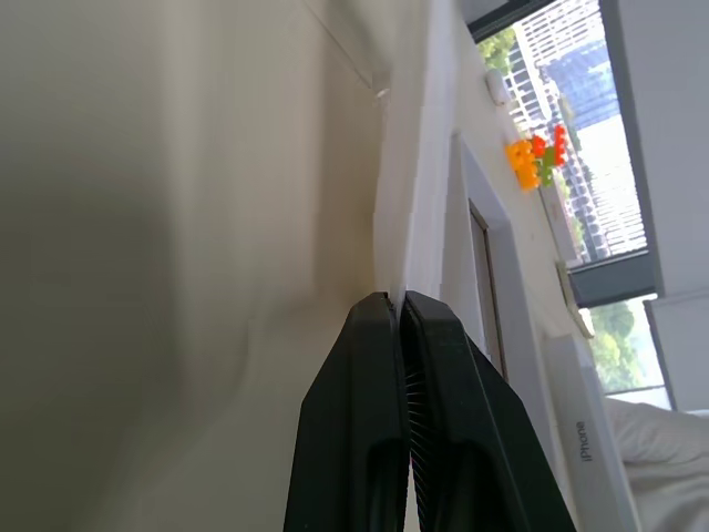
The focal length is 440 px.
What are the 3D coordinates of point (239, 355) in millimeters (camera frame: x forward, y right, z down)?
(88, -23, 17)

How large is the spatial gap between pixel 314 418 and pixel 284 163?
7.5cm

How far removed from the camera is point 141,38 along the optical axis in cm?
8.6

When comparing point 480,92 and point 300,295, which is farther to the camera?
point 480,92

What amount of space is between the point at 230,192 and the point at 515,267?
0.231m

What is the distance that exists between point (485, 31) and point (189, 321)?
0.771 metres

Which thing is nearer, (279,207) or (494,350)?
(279,207)

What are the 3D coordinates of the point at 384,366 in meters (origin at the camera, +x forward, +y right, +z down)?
(0.068, 0.005, 0.015)

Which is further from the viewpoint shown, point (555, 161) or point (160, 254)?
point (555, 161)

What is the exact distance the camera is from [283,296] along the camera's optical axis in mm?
103

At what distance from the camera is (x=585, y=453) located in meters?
0.335

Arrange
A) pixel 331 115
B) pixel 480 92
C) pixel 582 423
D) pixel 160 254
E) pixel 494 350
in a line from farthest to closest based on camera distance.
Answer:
pixel 480 92 → pixel 582 423 → pixel 494 350 → pixel 331 115 → pixel 160 254

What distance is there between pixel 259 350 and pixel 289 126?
0.218 feet

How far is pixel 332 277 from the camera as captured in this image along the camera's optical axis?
120 millimetres

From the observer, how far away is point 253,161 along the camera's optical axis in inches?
4.20

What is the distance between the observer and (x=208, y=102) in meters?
0.098

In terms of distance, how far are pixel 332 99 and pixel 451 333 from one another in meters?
0.110

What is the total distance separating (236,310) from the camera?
3.56 inches

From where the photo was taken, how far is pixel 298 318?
10.5cm

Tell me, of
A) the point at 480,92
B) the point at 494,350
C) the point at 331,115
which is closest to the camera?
the point at 331,115

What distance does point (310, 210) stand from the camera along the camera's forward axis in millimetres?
121

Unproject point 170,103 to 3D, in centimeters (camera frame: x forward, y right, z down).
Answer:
(8.8, -3.8, -3.4)
